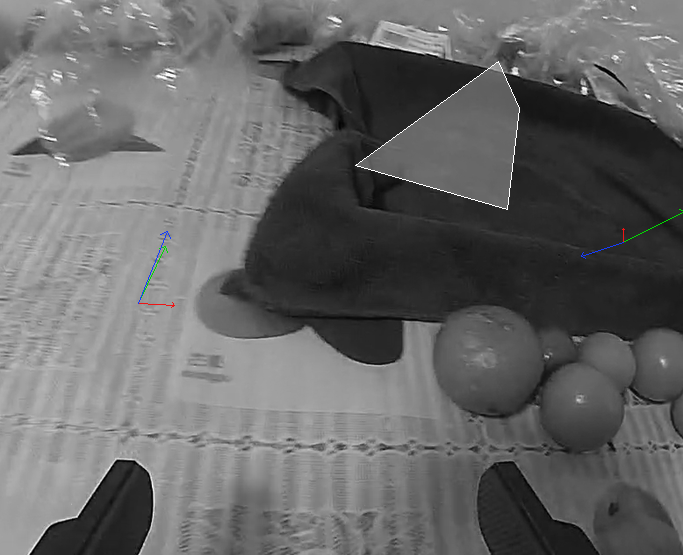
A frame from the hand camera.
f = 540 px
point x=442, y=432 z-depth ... 181 mm
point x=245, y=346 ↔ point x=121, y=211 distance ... 100 mm
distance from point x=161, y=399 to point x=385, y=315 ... 94 mm
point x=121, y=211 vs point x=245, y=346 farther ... point x=121, y=211
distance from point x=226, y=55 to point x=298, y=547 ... 326 mm
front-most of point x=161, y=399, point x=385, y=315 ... point x=161, y=399
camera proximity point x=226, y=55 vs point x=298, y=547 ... point x=298, y=547
